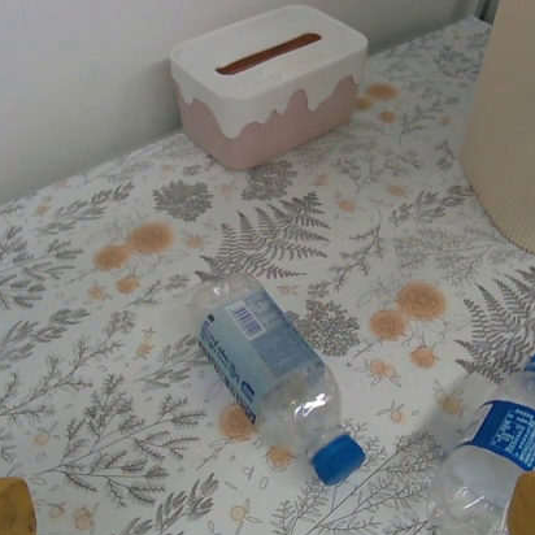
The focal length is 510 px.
<question>Where is the bottle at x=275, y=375 vertically in the frame compared to the blue cap at x=339, y=456, up or down?</question>
<answer>Up.</answer>
<question>Express, in the camera's frame, the shift needed to bring the bottle at x=275, y=375 to the location of the pale blue label at x=253, y=346: left/right, up/down, forward/back. Use centimetres.</question>
<answer>Left 1.4 cm, up 1.9 cm, forward 1.2 cm.</answer>
<question>If the robot's other arm moved the blue cap at x=339, y=456 into line with this gripper, toward which side of the image would it move it?</question>
<answer>Left.</answer>
